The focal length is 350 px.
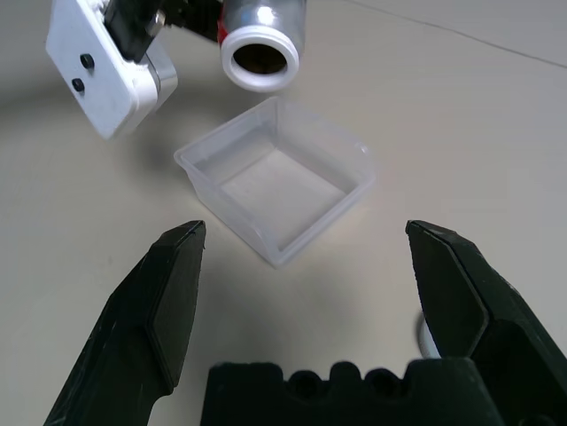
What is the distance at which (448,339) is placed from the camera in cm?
9.3

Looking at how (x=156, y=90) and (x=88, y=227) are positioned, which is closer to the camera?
(x=156, y=90)

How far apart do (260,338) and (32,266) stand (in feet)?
0.590

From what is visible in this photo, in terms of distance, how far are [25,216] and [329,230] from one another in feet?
0.817

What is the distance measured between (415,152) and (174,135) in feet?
0.735

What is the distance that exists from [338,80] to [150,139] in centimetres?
20.8

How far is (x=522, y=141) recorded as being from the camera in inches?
11.74

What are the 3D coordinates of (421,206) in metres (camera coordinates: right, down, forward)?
(0.107, -0.004, 0.263)

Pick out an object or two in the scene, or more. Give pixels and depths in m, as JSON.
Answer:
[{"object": "box", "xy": [275, 177], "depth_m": 0.294}, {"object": "bottle", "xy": [261, 36], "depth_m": 0.201}]

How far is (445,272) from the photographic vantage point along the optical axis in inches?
3.85

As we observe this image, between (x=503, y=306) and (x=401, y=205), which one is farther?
(x=401, y=205)

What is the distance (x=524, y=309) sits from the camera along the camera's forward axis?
0.254ft

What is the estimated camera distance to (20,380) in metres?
0.203

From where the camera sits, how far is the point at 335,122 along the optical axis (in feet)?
1.097

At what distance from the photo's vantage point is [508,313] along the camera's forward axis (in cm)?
7.6

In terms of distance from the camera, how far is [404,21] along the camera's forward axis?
0.461 meters

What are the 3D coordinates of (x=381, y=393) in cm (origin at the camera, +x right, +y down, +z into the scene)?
(1.9, 3.3, 6.3)

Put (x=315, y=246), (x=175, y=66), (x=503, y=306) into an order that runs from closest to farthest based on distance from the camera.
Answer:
(x=503, y=306) → (x=315, y=246) → (x=175, y=66)
